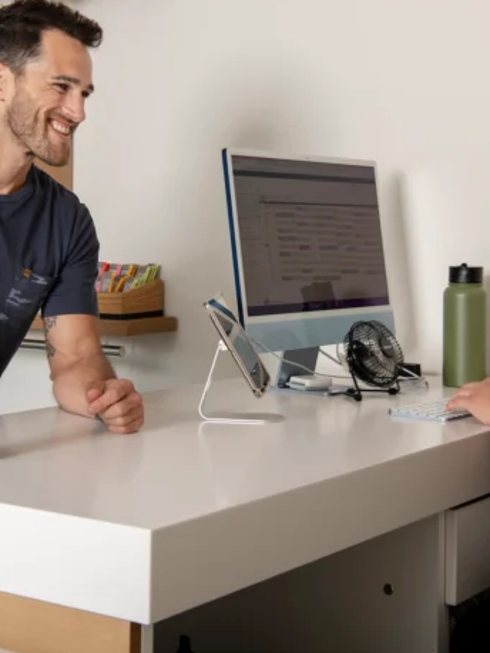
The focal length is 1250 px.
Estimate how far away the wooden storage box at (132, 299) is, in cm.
301.6
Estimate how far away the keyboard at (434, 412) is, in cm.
215.0
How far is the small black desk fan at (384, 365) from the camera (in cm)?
240.6
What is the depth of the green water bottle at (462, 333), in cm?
253.9
